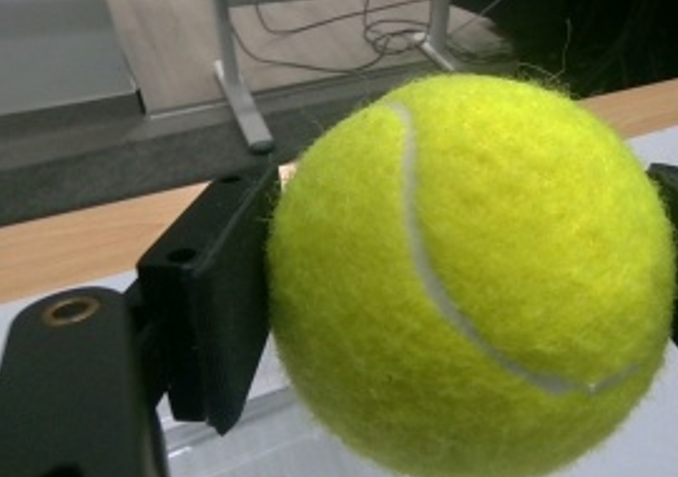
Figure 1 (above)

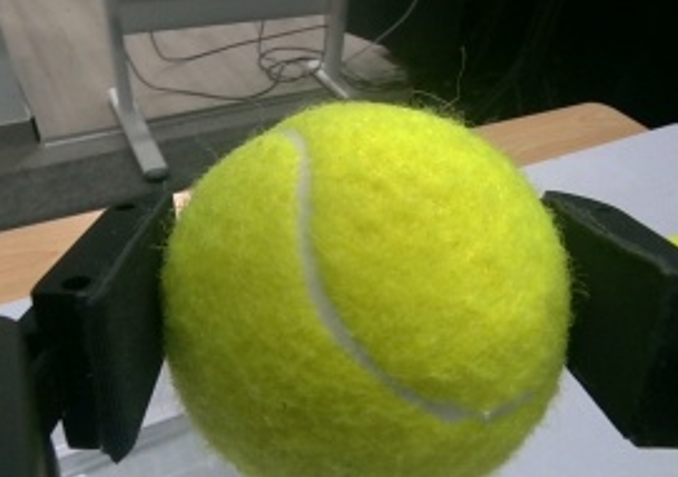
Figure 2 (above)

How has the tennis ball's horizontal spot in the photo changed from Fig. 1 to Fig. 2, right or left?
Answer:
left
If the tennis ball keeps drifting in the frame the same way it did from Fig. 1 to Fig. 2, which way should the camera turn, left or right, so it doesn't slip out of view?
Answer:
left
